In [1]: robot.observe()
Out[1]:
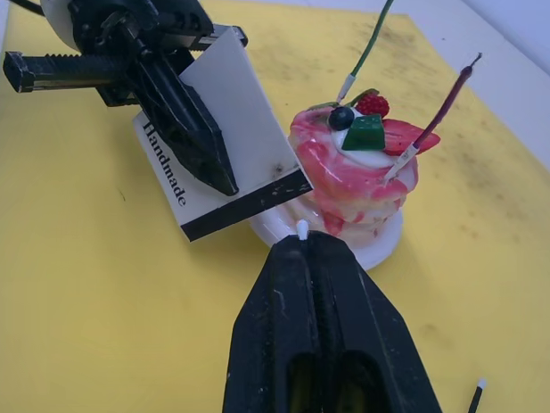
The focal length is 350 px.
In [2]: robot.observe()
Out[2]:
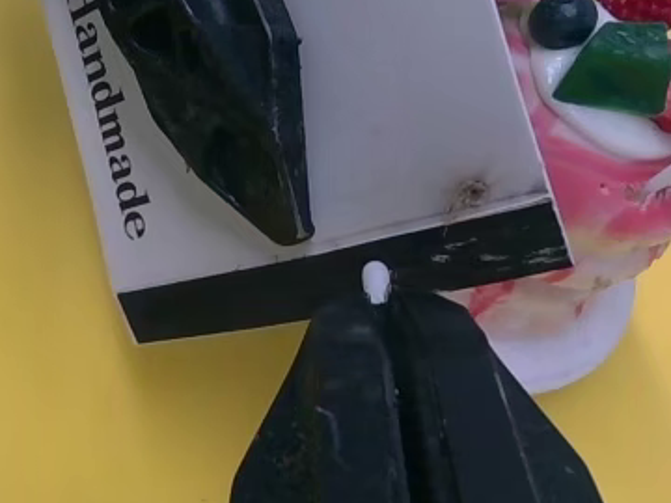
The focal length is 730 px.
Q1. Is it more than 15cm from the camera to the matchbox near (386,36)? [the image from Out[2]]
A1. Nope

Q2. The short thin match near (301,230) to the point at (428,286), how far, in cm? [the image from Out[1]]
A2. 17.9

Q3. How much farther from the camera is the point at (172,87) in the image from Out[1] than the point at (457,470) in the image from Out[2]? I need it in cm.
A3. 10.3

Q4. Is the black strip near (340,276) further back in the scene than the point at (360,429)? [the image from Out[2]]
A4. Yep

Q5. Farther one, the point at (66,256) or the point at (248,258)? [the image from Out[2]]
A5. point at (66,256)

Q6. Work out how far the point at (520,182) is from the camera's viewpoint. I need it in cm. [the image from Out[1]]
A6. 34.5

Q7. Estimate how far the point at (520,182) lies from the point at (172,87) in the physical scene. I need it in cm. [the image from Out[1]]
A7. 34.7

